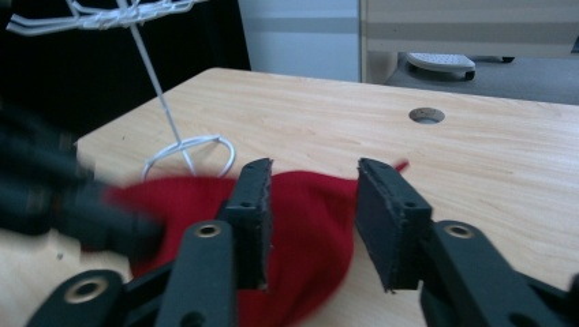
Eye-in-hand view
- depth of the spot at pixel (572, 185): 30.0cm.
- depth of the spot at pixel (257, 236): 7.5cm.
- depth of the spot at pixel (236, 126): 50.4cm.
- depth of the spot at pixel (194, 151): 45.9cm.
